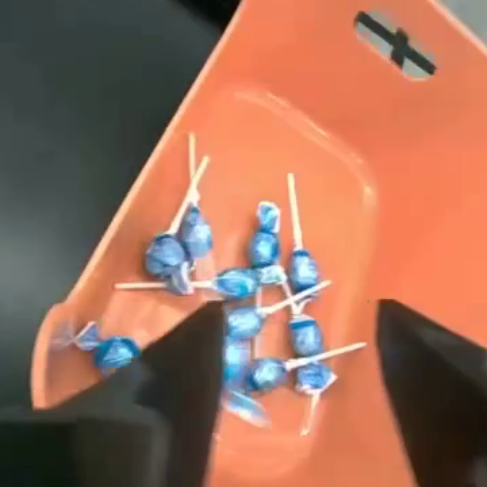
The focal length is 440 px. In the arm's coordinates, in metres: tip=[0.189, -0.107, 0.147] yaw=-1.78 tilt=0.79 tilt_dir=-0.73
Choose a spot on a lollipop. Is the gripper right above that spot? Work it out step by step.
Lollipop: pixel (267, 374)
Spot straight below the gripper: (153, 352)
Offset right in the picture ≈ 0.062 m
Offset up in the picture ≈ -0.010 m
Picture right, in the arm's axes = (cos(yaw), sin(yaw)) = (cos(-1.78), sin(-1.78)) = (-0.208, -0.978)
Picture up, in the arm's axes = (-sin(yaw), cos(yaw)) = (0.978, -0.208)
Move = offset right × picture right + offset up × picture up = 0.062 × (-0.208, -0.978) + (-0.010) × (0.978, -0.208) = (-0.023, -0.059) m
Target = tip + move = (0.189, -0.107) + (-0.023, -0.059) = (0.166, -0.166) m
Length of the move = √((-0.023)² + (-0.059)²) = 0.063 m
Lined up (within 0.02 m)? 0.063 ≥ 0.02, so no
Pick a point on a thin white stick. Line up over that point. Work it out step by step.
Thin white stick: pixel (203, 167)
Spot straight below the gripper: (153, 352)
Offset right in the picture ≈ 0.022 m
Offset up in the picture ≈ 0.114 m
Picture right, in the arm's axes = (cos(yaw), sin(yaw)) = (cos(-1.78), sin(-1.78)) = (-0.208, -0.978)
Picture up, in the arm's axes = (-sin(yaw), cos(yaw)) = (0.978, -0.208)
Move = offset right × picture right + offset up × picture up = 0.022 × (-0.208, -0.978) + 0.114 × (0.978, -0.208) = (0.107, -0.045) m
Target = tip + move = (0.189, -0.107) + (0.107, -0.045) = (0.296, -0.152) m
Length of the move = √(0.107² + (-0.045)²) = 0.116 m
Lined up before moving (within 0.02 m)? 0.116 ≥ 0.02, so no
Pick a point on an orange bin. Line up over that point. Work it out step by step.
Orange bin: pixel (407, 150)
Spot straight below the gripper: (153, 352)
Offset right in the picture ≈ 0.157 m
Offset up in the picture ≈ 0.140 m
Picture right, in the arm's axes = (cos(yaw), sin(yaw)) = (cos(-1.78), sin(-1.78)) = (-0.208, -0.978)
Picture up, in the arm's axes = (-sin(yaw), cos(yaw)) = (0.978, -0.208)
Move = offset right × picture right + offset up × picture up = 0.157 × (-0.208, -0.978) + 0.140 × (0.978, -0.208) = (0.104, -0.183) m
Target = tip + move = (0.189, -0.107) + (0.104, -0.183) = (0.293, -0.290) m
Length of the move = √(0.104² + (-0.183)²) = 0.210 m
Lined up before moving (within 0.02 m)? 0.210 ≥ 0.02, so no
